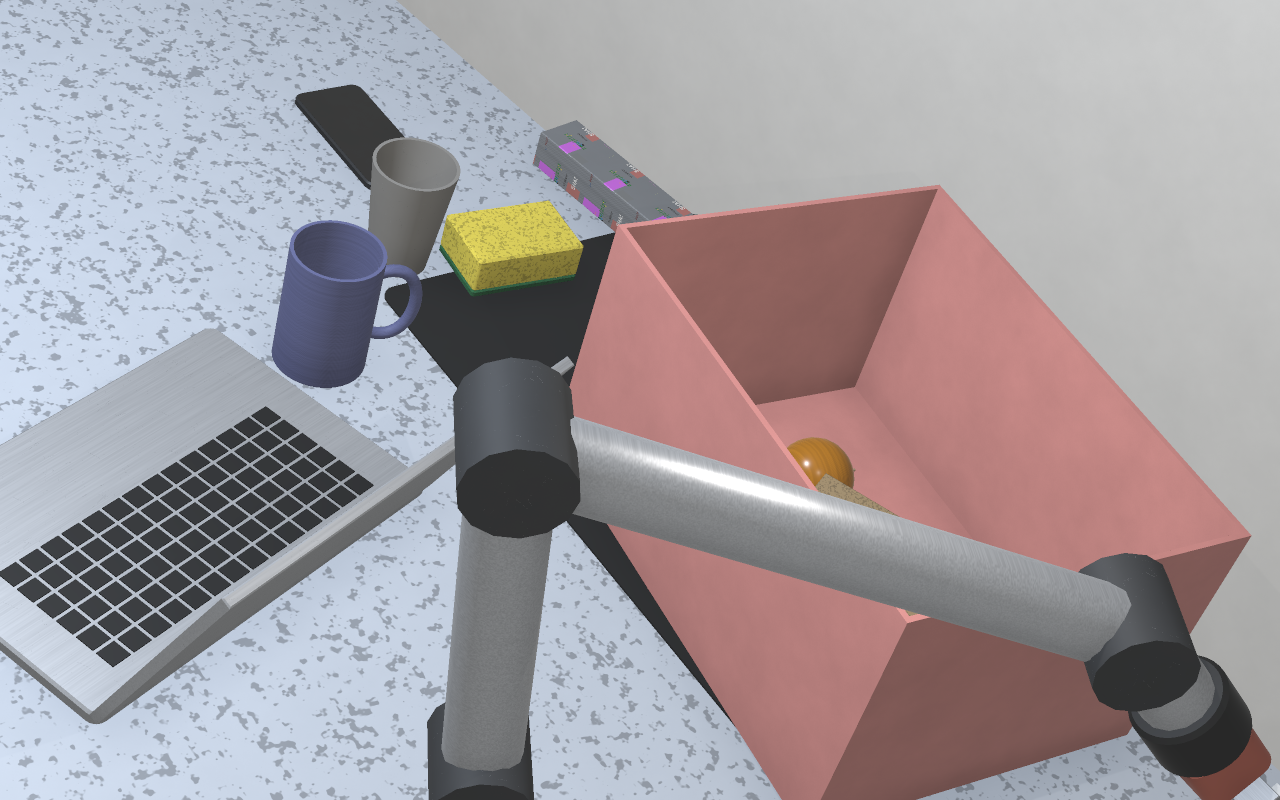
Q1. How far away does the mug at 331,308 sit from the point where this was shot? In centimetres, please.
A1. The depth is 159 cm.

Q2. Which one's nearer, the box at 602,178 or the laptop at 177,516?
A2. It's the laptop.

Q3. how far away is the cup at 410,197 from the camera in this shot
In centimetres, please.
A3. 170 cm.

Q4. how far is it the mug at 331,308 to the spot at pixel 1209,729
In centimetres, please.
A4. The distance is about 73 cm.

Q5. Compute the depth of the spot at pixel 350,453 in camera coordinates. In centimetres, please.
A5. Looks like 158 cm.

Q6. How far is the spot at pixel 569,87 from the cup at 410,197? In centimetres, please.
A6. They're about 82 cm apart.

